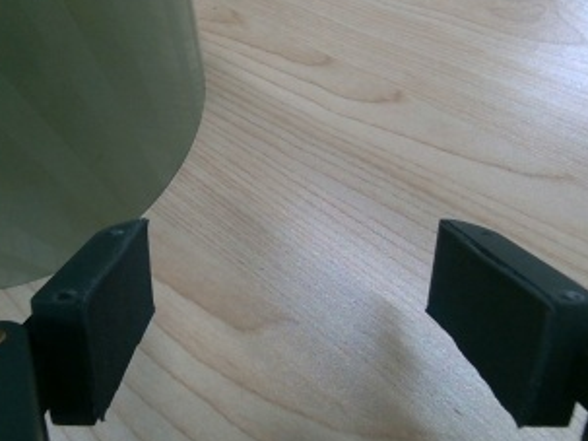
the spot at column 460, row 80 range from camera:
17.3cm
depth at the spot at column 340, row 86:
17.4cm
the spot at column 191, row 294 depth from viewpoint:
14.2cm
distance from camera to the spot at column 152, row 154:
14.2cm
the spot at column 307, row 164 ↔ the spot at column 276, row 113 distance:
2.7cm
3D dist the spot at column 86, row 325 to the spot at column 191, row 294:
8.0cm
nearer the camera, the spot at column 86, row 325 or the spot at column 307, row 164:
the spot at column 86, row 325
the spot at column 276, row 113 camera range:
17.0cm
